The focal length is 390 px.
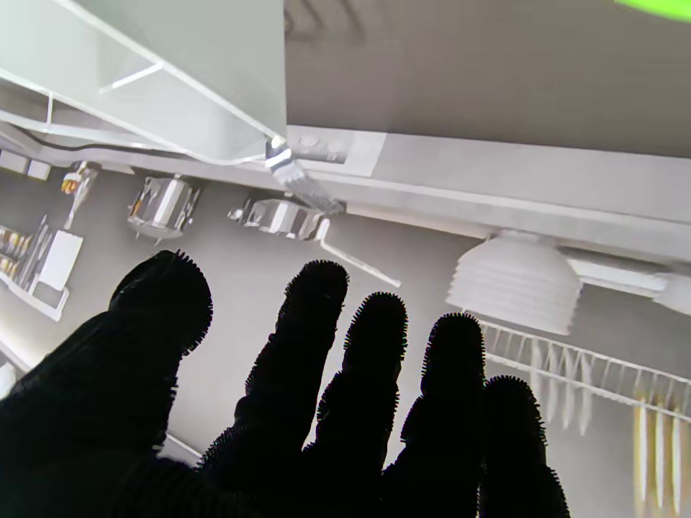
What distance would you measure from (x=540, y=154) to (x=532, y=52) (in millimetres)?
157

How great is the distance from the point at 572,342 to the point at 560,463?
0.331ft

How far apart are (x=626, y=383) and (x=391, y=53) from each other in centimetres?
31.9

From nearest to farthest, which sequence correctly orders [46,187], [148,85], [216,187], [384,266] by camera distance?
[148,85] → [384,266] → [216,187] → [46,187]

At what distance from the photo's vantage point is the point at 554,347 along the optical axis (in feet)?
1.159

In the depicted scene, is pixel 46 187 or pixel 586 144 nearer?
pixel 586 144

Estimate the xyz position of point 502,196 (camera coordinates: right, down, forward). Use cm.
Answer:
(15.4, -6.1, 40.3)

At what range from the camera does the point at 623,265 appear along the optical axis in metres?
0.350

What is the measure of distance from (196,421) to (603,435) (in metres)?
0.420

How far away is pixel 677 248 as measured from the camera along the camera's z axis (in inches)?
13.40

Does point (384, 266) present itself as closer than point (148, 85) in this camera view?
No

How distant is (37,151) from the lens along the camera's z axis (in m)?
0.827

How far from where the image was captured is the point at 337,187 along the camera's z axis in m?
0.477

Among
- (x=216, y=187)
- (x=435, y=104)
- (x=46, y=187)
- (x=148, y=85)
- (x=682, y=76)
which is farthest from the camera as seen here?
(x=46, y=187)

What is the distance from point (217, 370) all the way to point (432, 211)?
31.5 centimetres

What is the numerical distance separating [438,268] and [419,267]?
0.062 ft

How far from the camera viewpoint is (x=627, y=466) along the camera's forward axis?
1.040 ft

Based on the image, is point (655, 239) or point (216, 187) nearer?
point (655, 239)

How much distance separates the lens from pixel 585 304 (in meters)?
0.353

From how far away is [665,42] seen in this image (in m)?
0.229

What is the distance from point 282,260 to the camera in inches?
18.78

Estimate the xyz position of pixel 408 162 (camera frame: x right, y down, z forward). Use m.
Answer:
(0.069, -0.107, 0.452)

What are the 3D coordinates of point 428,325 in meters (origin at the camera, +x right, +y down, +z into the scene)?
(0.081, 0.066, 0.394)
